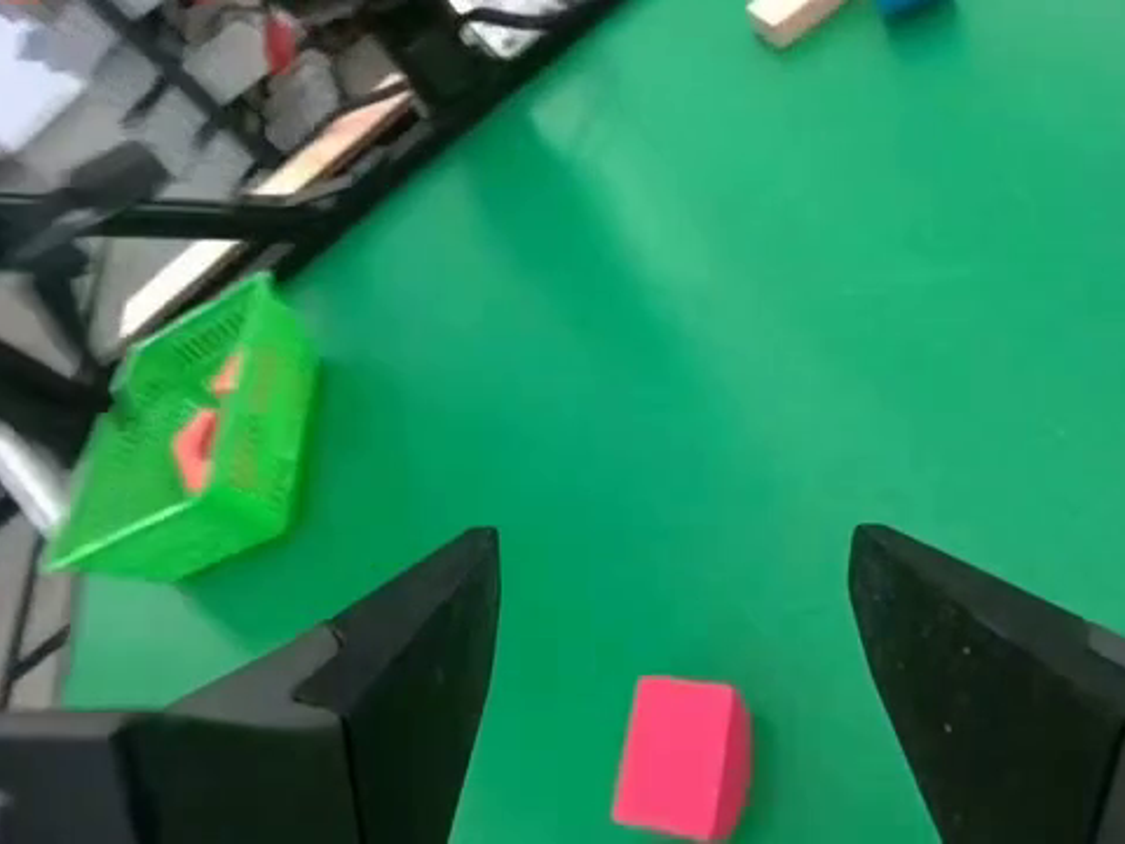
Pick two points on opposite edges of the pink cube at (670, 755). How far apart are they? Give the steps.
Physical size ~ 3.4 cm
Edge pixels: (625, 747), (750, 769)
Size in the image = sqrt((750 - 625)**2 + (769 - 747)**2) = 127 px
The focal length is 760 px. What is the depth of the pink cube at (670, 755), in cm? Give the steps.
Depth = focal length * physical size / size in the image = 760 * 3.4 / 127 = 20.3 cm
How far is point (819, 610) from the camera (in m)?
0.23
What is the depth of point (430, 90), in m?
0.48
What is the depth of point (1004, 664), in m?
0.07
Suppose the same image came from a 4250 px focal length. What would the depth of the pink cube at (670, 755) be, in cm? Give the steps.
Depth = focal length * physical size / size in the image = 4250 * 3.4 / 127 = 113.8 cm
